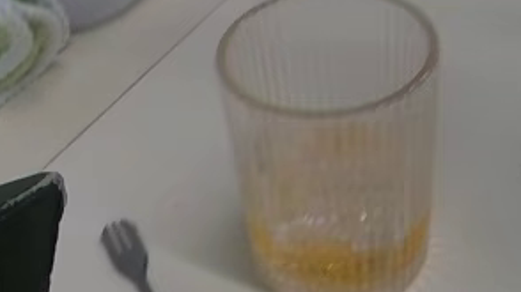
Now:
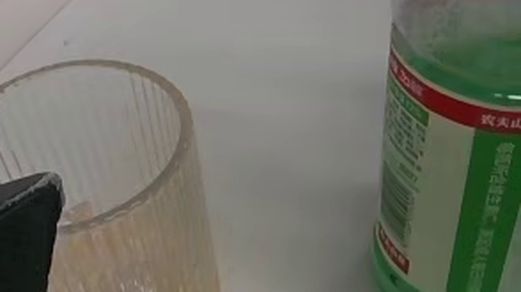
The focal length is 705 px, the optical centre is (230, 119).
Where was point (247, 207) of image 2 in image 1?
[448, 145]
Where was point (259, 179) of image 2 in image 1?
[460, 121]
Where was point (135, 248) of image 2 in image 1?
[384, 143]
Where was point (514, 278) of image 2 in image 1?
out of view
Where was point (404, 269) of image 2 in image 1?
out of view
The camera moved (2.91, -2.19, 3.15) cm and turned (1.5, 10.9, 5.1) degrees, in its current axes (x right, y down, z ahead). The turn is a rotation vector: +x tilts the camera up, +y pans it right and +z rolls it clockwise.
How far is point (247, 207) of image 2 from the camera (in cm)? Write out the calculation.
Same point in image 1: (448, 145)
Lens distortion: small
With the camera's turn undone = (448, 145) rotated by (-1.5, -10.9, -5.1) degrees = (310, 149)
Disparity in x = 310 - 247 = 63 px
Pixels from centre = 310 - 230 = 80 px
Depth = (focal length * move right - pixels from centre * move ahead) / disparity = (705 * 2.91 - 80 * 3.15) / 63 = (2051.55 - 252) / 63 = 1799.55 / 63 = 28.6 cm
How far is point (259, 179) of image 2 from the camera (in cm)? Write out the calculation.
Same point in image 1: (460, 121)
Lens distortion: small
With the camera's turn undone = (460, 121) rotated by (-1.5, -10.9, -5.1) degrees = (319, 125)
Disparity in x = 319 - 259 = 60 px
Pixels from centre = 319 - 230 = 89 px
Depth = (focal length * move right - pixels from centre * move ahead) / disparity = (705 * 2.91 - 89 * 3.15) / 60 = (2051.55 - 280.35) / 60 = 1771.2 / 60 = 29.5 cm
